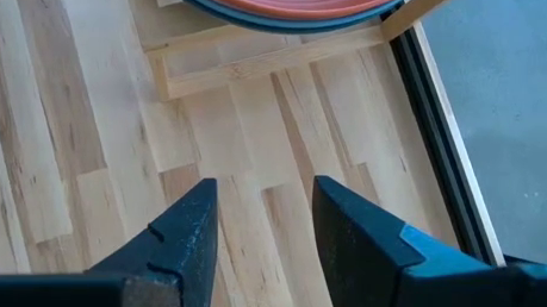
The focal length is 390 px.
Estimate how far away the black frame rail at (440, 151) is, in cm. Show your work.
True span ≈ 2.8 cm
Edge pixels: (429, 155), (456, 146)
Span in the image = √((456 - 429)² + (155 - 146)²) = 28 px
Distance = focal length × true span / span in the image = 390 × 2.8 / 28 = 39.0 cm
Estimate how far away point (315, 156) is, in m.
0.393
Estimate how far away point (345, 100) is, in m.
0.405
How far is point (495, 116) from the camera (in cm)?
138.5
